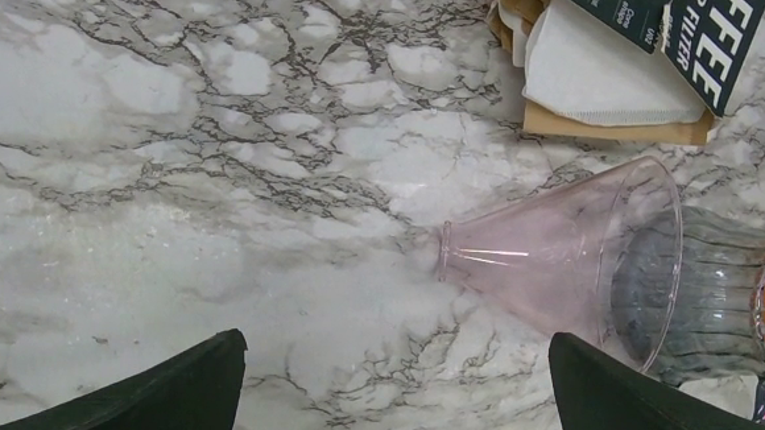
**Question:** For alignment with the orange-and-black cardboard coffee filter box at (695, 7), would you move the gripper left or right?
A) right
B) left
**Answer:** A)

**Question:** Along the approach axis only, how far from the fingertips to the orange-and-black cardboard coffee filter box?
A) 0.10 m
B) 0.20 m
**Answer:** B)

